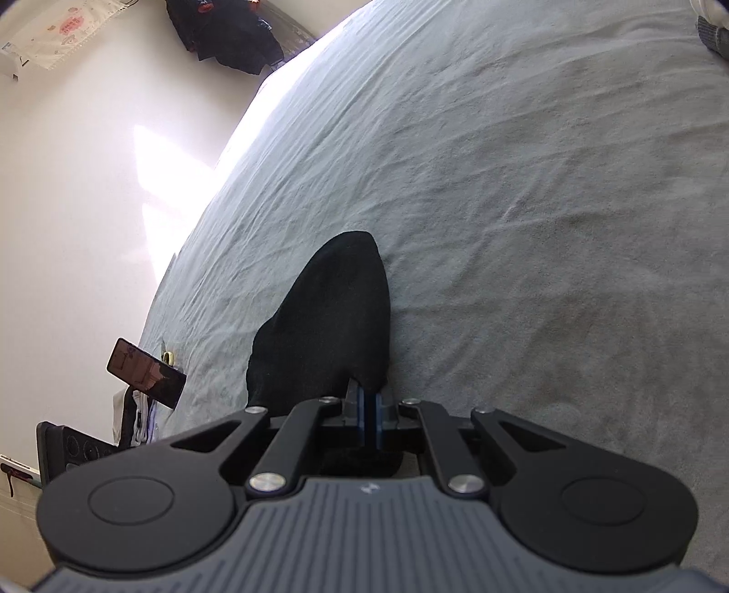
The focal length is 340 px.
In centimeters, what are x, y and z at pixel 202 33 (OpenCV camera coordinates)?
(-111.7, -182.2, 153.0)

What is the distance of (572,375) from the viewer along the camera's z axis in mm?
146

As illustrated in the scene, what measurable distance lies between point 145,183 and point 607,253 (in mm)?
2079

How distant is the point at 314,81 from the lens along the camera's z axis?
77.1 centimetres

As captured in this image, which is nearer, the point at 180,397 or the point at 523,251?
the point at 523,251

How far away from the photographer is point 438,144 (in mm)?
299

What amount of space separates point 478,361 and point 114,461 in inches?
7.27

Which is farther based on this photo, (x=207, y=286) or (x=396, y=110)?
(x=207, y=286)

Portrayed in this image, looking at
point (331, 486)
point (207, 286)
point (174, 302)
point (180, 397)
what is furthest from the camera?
point (174, 302)

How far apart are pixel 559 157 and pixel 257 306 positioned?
1.249ft

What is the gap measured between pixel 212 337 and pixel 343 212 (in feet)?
1.00

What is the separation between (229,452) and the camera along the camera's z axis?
0.211 feet

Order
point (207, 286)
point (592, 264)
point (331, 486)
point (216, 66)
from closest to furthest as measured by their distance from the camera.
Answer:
1. point (331, 486)
2. point (592, 264)
3. point (207, 286)
4. point (216, 66)

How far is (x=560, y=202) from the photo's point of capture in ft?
0.61

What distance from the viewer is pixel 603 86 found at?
18.0 centimetres

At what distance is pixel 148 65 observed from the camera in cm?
146.2

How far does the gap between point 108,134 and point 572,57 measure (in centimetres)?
217.2

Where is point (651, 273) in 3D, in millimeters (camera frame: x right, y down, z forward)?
(147, -16, 130)

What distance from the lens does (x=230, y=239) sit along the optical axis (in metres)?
0.64

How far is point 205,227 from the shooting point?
909 mm

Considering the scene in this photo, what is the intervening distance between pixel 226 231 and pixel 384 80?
1.473 ft

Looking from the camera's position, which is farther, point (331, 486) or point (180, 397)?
point (180, 397)

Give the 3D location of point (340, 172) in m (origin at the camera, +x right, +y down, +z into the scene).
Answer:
(-0.036, -0.170, 0.415)
